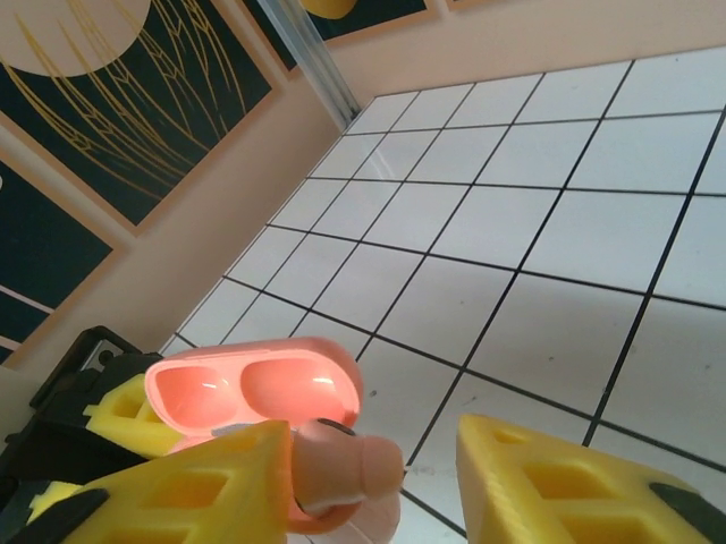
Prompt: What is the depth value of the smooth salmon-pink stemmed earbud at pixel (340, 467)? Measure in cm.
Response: 8.3 cm

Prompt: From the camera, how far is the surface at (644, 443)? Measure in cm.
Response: 25.8 cm

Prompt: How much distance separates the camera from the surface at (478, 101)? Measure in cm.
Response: 59.0 cm

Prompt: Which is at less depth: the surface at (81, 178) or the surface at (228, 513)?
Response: the surface at (228, 513)

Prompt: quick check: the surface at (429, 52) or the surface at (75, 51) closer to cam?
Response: the surface at (75, 51)

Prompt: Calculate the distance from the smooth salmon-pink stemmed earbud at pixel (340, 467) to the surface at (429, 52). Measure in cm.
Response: 65.9 cm

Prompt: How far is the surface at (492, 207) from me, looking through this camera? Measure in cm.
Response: 44.8 cm

